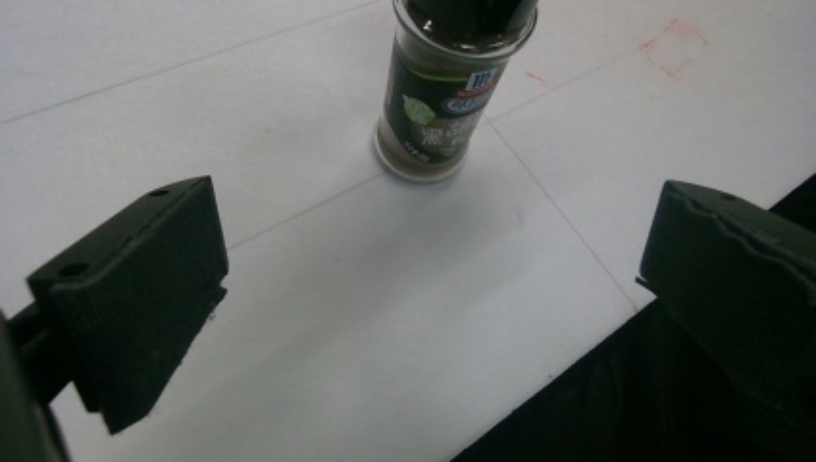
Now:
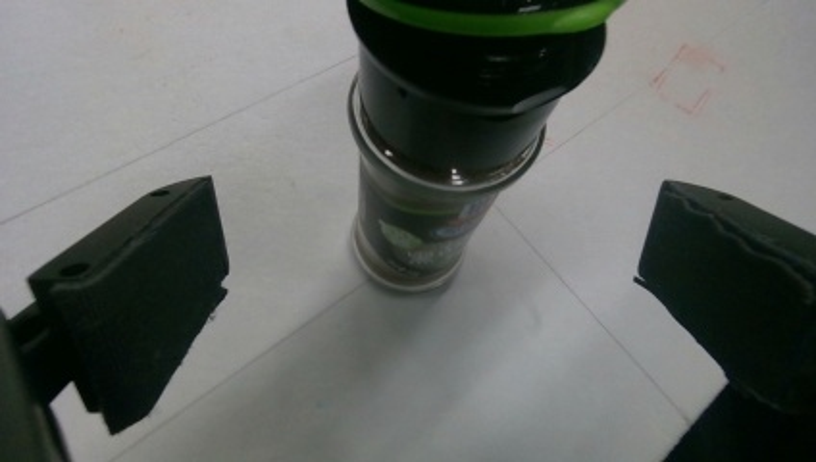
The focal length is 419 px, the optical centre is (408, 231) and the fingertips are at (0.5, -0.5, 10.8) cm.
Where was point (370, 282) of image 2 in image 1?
[386, 173]
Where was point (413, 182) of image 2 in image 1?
[435, 47]
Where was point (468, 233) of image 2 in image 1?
[472, 118]
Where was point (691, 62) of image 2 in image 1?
[679, 34]
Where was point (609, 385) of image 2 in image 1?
[574, 275]
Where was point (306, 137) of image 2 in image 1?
[342, 57]
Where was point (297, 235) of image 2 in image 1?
[328, 132]
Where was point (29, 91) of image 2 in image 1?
out of view
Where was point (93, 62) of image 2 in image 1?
out of view
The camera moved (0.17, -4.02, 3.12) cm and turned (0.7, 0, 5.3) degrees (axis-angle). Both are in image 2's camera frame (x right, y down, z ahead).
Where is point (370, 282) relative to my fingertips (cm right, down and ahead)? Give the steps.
In image 1: (386, 173)
Lens distortion: small
Without the rotation = (386, 173) rotated by (-0.7, 0, -5.3) degrees = (381, 180)
Parallax in y = 180 - 282 = -102 px
Pixels from centre = 180 - 231 = -51 px
Depth = (focal length * move down - pixels from centre * move ahead) / parallax = (419 * (-4.02) - (-51) * 3.12) / (-102) = (-1684.38 - (-159.12)) / (-102) = -1525.26 / (-102) = 15.0 cm
Right of the camera = (x - centre x) * depth / focal length = (370 - 408) * 15.0 / 419 = -1.4 cm
Down from the camera = (y - centre y) * depth / focal length = (282 - 231) * 15.0 / 419 = 1.8 cm
From the fingertips = (right, down, depth) - fingertips = (-1.4, 1.8, 15.0) - (0.5, -0.5, 10.8) = (-1.9, 2.3, 4.2) cm
Is that point where the fingertips would close? no
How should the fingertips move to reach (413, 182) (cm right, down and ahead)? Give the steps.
In image 1: (435, 47)
Lens distortion: small
Without the rotation = (435, 47) rotated by (-0.7, 0, -5.3) degrees = (418, 51)
Parallax in y = 51 - 182 = -131 px
Pixels from centre = 51 - 231 = -180 px
Depth = (focal length * move down - pixels from centre * move ahead) / parallax = (419 * (-4.02) - (-180) * 3.12) / (-131) = (-1684.38 - (-561.6)) / (-131) = -1122.78 / (-131) = 8.6 cm
Right of the camera = (x - centre x) * depth / focal length = (413 - 408) * 8.6 / 419 = 0.1 cm
Down from the camera = (y - centre y) * depth / focal length = (182 - 231) * 8.6 / 419 = -1.0 cm
From the fingertips = (right, down, depth) - fingertips = (0.1, -1.0, 8.6) - (0.5, -0.5, 10.8) = (-0.4, -0.5, -2.2) cm
Is that point where the fingertips would close? maybe
